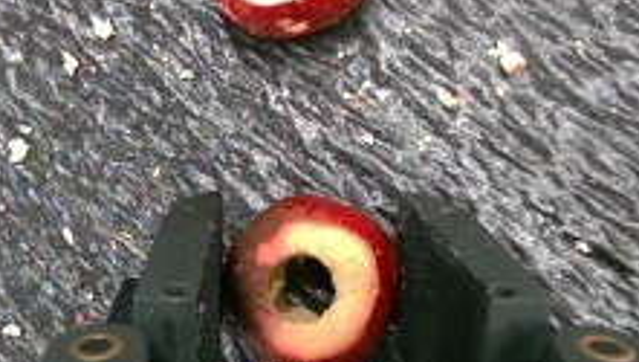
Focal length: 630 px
distance from camera to the spot at pixel column 119, row 250: 11.7 cm
how much farther the spot at pixel column 559, row 192 is than the spot at pixel column 189, row 293: 4.2 cm
the plate at pixel column 582, row 68 observed depth: 11.2 cm
straight-line distance the spot at pixel column 371, row 322 to the plate at pixel column 582, row 68: 6.2 cm
the spot at pixel column 623, row 128 range from camera: 11.0 cm
the spot at pixel column 82, row 166 compared to the spot at pixel column 371, row 322, nearer: the spot at pixel column 371, row 322
range to the spot at pixel column 279, row 357: 8.2 cm
est. distance the spot at pixel column 559, row 192 to the spot at pixel column 82, row 166: 8.7 cm
